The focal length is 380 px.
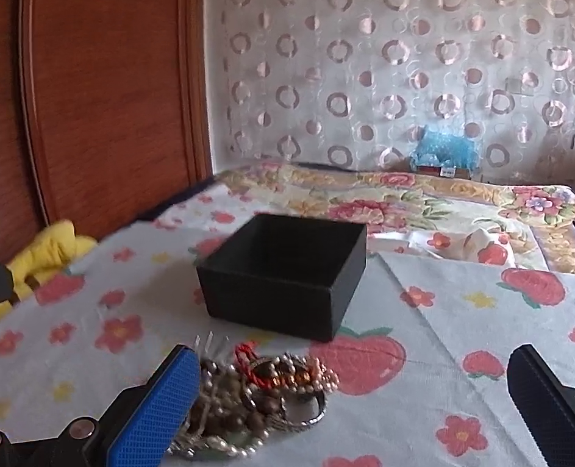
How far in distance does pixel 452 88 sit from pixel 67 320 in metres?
2.087

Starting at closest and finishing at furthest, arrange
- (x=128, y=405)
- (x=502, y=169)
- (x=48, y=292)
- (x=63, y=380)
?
(x=128, y=405), (x=63, y=380), (x=48, y=292), (x=502, y=169)

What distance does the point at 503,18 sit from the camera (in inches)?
60.54

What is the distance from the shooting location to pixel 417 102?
195.3cm

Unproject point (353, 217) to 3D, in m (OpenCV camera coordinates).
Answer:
(0.213, -0.053, 1.207)

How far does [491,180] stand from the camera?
192.3 cm

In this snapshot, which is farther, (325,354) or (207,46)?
(207,46)

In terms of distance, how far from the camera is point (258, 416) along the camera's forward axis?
22.1cm

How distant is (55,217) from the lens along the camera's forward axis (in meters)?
0.889

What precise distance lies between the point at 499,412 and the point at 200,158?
4.818ft

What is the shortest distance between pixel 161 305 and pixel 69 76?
2.756 feet

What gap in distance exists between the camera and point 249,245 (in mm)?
411

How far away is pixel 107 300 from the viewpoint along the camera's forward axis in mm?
392

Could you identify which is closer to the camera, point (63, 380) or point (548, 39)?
point (63, 380)

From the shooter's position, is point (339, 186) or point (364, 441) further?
point (339, 186)

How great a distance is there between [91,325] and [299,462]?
10.35 inches

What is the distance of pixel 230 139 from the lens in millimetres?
2449

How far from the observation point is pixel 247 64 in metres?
2.191

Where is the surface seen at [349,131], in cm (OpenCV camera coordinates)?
(35.5, -60.6, 214.7)

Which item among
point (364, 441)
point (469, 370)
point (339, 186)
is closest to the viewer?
point (364, 441)

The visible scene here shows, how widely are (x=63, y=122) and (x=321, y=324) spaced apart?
941mm

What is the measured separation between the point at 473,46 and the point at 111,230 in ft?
6.353

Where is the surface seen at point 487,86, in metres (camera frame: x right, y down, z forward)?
(1.072, -0.833, 1.752)
